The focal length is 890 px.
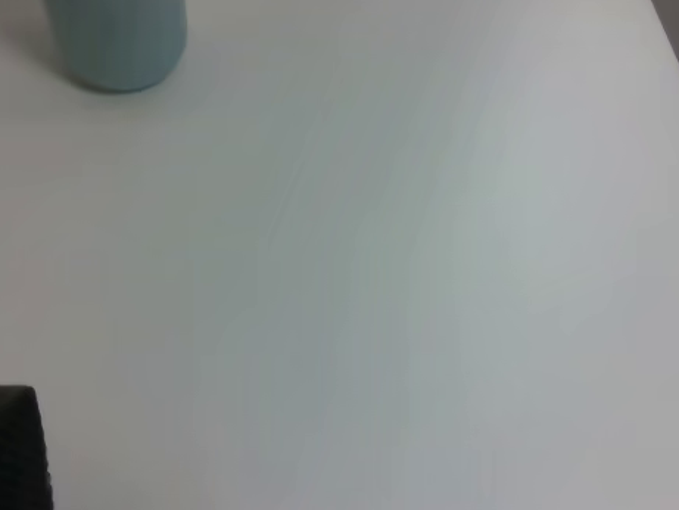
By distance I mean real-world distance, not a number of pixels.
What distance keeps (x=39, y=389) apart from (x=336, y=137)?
195mm

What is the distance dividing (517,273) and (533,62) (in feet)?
0.504

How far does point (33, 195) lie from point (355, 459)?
19.7cm

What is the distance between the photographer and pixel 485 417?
38.0 centimetres

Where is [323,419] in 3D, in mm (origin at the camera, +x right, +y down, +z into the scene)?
(-7, 68, 372)

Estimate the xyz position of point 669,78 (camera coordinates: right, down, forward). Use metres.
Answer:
(0.192, -0.103, 0.521)

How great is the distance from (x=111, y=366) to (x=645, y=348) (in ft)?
0.774

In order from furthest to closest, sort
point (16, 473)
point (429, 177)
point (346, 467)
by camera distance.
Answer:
point (429, 177)
point (346, 467)
point (16, 473)

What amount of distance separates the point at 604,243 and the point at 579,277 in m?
0.027

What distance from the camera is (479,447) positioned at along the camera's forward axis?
0.371 meters

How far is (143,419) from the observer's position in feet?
1.196

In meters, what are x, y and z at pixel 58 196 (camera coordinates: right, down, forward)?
(-0.133, -0.028, 0.428)

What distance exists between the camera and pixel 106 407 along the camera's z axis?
366 mm

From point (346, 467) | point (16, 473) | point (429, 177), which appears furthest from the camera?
point (429, 177)

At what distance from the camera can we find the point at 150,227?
1.386ft

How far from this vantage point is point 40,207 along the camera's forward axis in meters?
0.423

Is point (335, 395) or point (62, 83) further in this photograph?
point (62, 83)

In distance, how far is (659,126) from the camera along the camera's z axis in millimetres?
496

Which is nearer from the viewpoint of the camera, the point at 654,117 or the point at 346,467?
the point at 346,467

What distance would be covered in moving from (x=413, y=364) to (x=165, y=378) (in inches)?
4.15

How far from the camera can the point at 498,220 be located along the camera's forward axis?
1.463ft

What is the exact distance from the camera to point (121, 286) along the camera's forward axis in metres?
0.401

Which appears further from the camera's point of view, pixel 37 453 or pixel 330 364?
pixel 330 364
